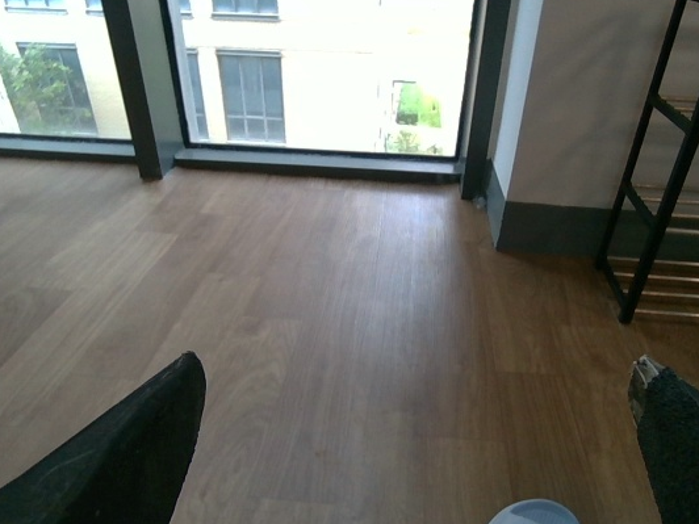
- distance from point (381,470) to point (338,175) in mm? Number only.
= 942
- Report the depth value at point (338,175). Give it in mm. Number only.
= 1448
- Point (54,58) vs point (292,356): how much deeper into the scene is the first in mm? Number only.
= 715
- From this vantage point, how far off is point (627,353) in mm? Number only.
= 820
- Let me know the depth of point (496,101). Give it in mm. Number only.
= 1185
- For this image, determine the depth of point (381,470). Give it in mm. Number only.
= 652
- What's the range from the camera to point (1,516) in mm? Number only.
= 62
